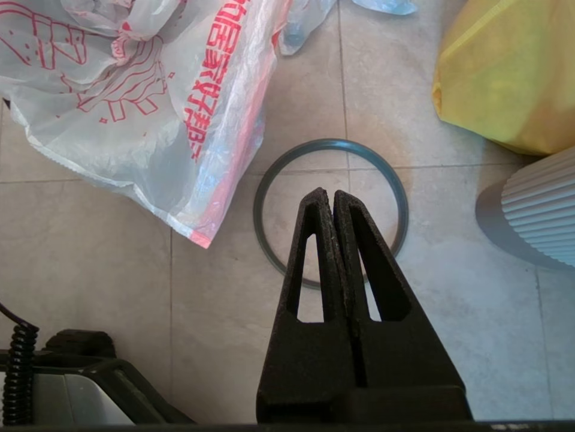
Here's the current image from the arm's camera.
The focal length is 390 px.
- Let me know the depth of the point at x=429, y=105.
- 65.2 centimeters.
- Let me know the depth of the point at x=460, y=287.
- 61.8 centimeters.
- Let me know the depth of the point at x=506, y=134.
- 54.9 centimeters.
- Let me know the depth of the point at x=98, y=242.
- 65.2 centimeters.
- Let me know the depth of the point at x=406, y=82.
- 65.8 centimeters.
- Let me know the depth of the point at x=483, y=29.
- 51.6 centimeters.
